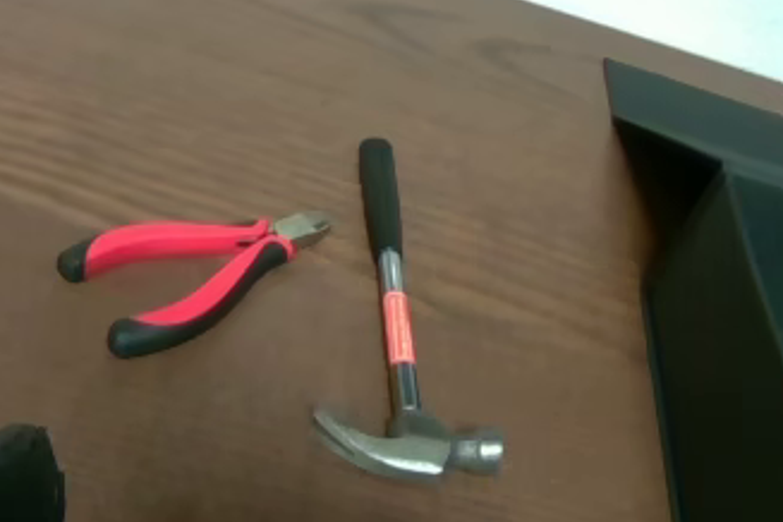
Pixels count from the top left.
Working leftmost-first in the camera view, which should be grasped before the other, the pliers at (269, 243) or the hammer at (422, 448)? the pliers
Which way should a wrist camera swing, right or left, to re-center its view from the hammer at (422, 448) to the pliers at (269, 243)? left
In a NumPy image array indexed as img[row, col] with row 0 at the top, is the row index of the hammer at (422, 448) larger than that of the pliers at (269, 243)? yes
